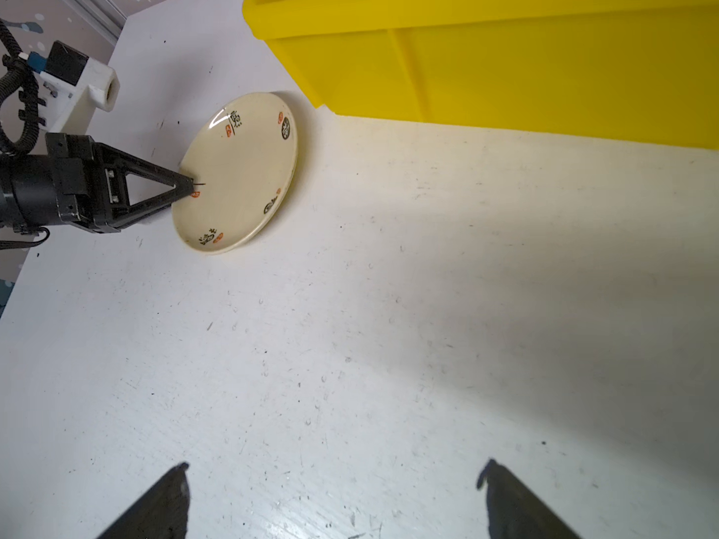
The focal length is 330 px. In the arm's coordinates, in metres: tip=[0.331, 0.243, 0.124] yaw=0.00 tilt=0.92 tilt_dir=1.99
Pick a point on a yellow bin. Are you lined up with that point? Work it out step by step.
Yellow bin: pixel (688, 73)
Going straight down, the gripper lands at: (431, 454)
Offset right in the image ≈ 0.128 m
Offset up in the image ≈ 0.140 m
Image right, in the arm's axes = (cos(yaw), sin(yaw)) = (cos(0.00), sin(0.00)) = (1.000, 0.000)
Image up, in the arm's axes = (-sin(yaw), cos(yaw)) = (0.000, 1.000)
Move = offset right · image right + offset up · image up = 0.128 · (1.000, 0.000) + 0.140 · (0.000, 1.000) = (0.128, 0.140) m
Target = tip + move = (0.331, 0.243) + (0.128, 0.140) = (0.459, 0.383) m
Distance to move = √(0.128² + 0.140²) = 0.190 m
Lined up (within 0.02 m)? 0.190 ≥ 0.02, so no
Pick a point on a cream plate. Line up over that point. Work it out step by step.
Cream plate: pixel (239, 162)
Going straight down, the gripper lands at: (431, 454)
Offset right in the image ≈ -0.163 m
Offset up in the image ≈ 0.240 m
Image right, in the arm's axes = (cos(yaw), sin(yaw)) = (cos(0.00), sin(0.00)) = (1.000, 0.000)
Image up, in the arm's axes = (-sin(yaw), cos(yaw)) = (0.000, 1.000)
Move = offset right · image right + offset up · image up = -0.163 · (1.000, 0.000) + 0.240 · (0.000, 1.000) = (-0.163, 0.240) m
Target = tip + move = (0.331, 0.243) + (-0.163, 0.240) = (0.168, 0.483) m
Distance to move = √((-0.163)² + 0.240²) = 0.290 m
Lined up before moving (within 0.02 m)? 0.290 ≥ 0.02, so no
